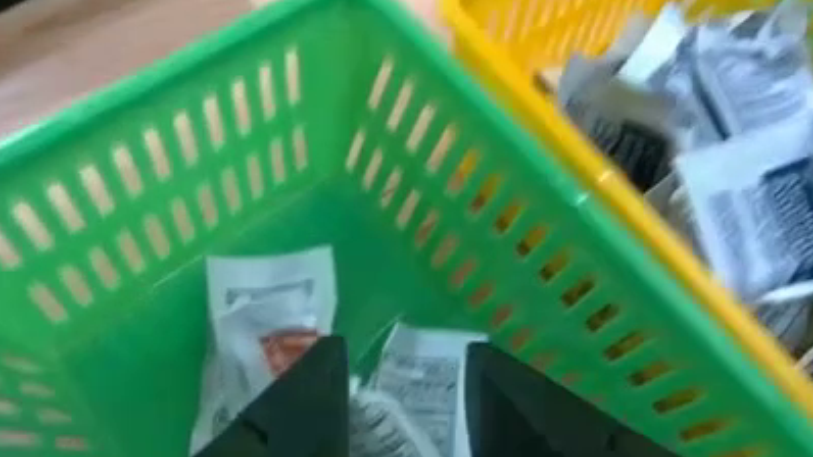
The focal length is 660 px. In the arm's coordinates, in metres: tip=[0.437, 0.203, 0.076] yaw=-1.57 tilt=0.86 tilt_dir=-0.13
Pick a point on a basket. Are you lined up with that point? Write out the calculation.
Basket: at (156, 339)
Going straight down, the gripper lands at: (375, 426)
Gap right in the image ≈ -0.051 m
Gap up in the image ≈ 0.023 m
Image right, in the arm's axes = (cos(yaw), sin(yaw)) = (cos(-1.57), sin(-1.57)) = (0.001, -1.000)
Image up, in the arm's axes = (-sin(yaw), cos(yaw)) = (1.000, 0.001)
Move = gap right × image right + gap up × image up = -0.051 × (0.001, -1.000) + 0.023 × (1.000, 0.001) = (0.023, 0.051) m
Goal = tip + move = (0.437, 0.203) + (0.023, 0.051) = (0.460, 0.254) m
Distance to move = √(0.023² + 0.051²) = 0.056 m
Lined up (within 0.02 m)? 0.056 ≥ 0.02, so no
